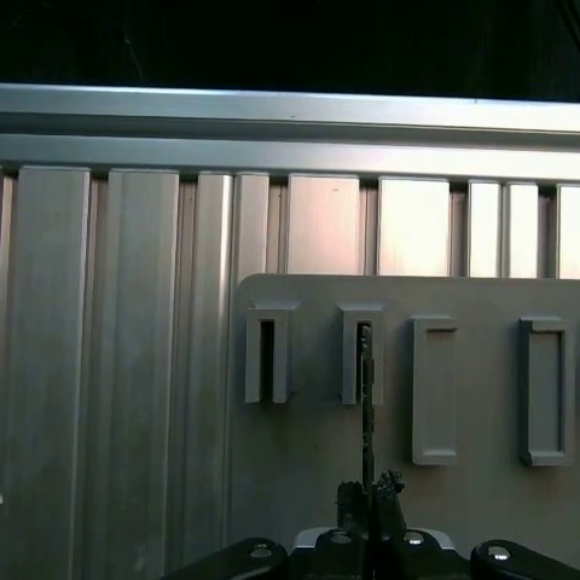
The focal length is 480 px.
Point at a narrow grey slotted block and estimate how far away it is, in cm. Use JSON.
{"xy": [546, 357], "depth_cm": 19.5}
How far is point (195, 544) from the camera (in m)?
0.205
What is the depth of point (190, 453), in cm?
20.5
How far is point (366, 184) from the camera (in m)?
0.215
